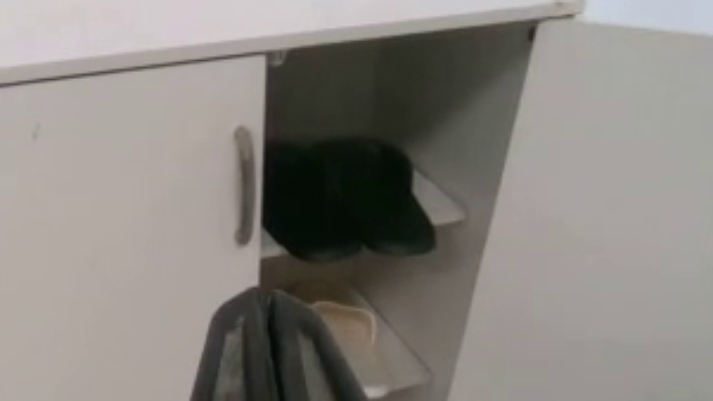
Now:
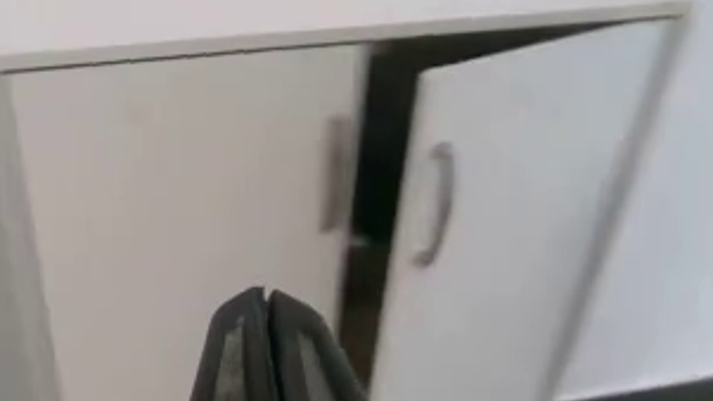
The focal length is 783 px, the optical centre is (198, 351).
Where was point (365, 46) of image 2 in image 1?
[266, 56]
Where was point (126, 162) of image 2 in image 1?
[27, 187]
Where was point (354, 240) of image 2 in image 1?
[266, 251]
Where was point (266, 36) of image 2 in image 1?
[163, 51]
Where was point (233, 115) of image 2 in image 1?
[135, 132]
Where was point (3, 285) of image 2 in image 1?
out of view
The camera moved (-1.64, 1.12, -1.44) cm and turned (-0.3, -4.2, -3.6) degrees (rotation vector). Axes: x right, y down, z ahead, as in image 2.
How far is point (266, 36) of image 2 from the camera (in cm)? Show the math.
Match in image 1: (163, 51)
Lens distortion: small
With the camera's turn undone = (163, 51) rotated by (0.3, 4.2, 3.6) degrees = (239, 46)
Disparity in x = 239 - 266 = -27 px
Pixels from centre = 239 - 198 = 41 px
Depth = (focal length · move right - pixels from centre · move ahead) / disparity = (783 · (-1.64) - 41 · (-1.44)) / (-27) = (-1284.12 - (-59.04)) / (-27) = -1225.08 / (-27) = 45.4 cm
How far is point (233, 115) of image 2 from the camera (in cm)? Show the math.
Match in image 1: (135, 132)
Lens distortion: small
With the camera's turn undone = (135, 132) rotated by (0.3, 4.2, 3.6) degrees = (206, 126)
Disparity in x = 206 - 233 = -27 px
Pixels from centre = 206 - 198 = 8 px
Depth = (focal length · move right - pixels from centre · move ahead) / disparity = (783 · (-1.64) - 8 · (-1.44)) / (-27) = (-1284.12 - (-11.52)) / (-27) = -1272.6 / (-27) = 47.1 cm
